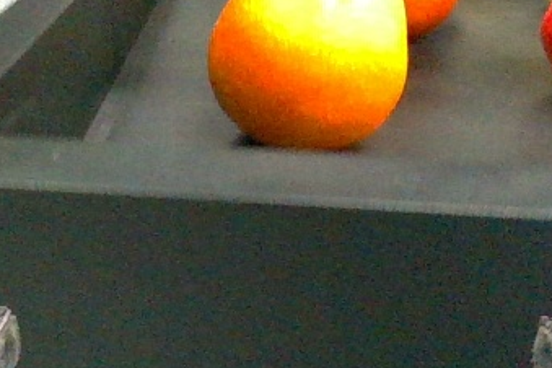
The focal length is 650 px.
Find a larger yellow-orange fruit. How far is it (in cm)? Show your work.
Location: (306, 52)
Edge pixels: (210, 40), (406, 40)
Size in the image = 406 - 210 = 196 px
Actual size ≈ 8.1 cm
Distance = focal length · actual size / size in the image = 650 · 8.1 / 196 = 26.9 cm
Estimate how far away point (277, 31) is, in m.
0.25
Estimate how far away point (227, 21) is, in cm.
27.0
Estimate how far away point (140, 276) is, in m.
0.17
